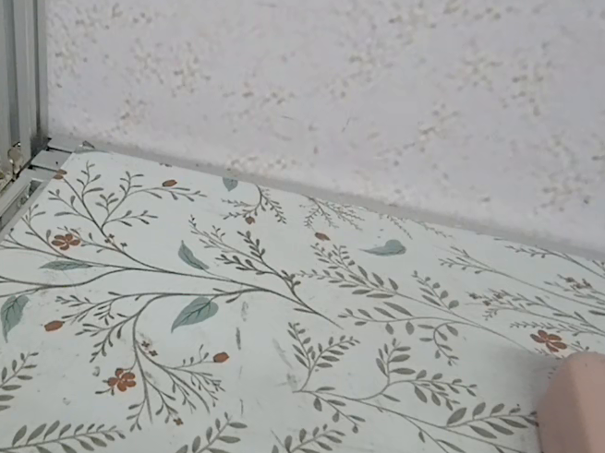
- How far is pixel (401, 269) to pixel (451, 268) in mm? Roughly is fine.
= 29
- Judging from the image, how far is pixel (175, 428) from pixel (375, 435) in mm? Roughly is fine.
= 88
- Could you work out the distance between pixel (213, 61) and pixel (181, 232) in mm? Roughly is fine.
= 136
- Tell me how far into the scene pixel (181, 232) sits, measured from the camera. (Unit: mm) Roughly is fine.
= 375
- Of pixel (175, 428) and pixel (451, 268), which one is farther from the camera?
= pixel (451, 268)
